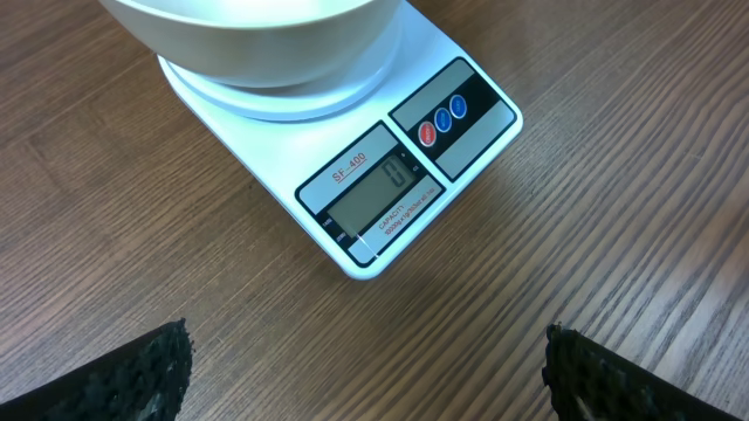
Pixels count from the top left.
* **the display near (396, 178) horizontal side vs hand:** Right
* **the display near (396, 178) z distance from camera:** 21.5 centimeters
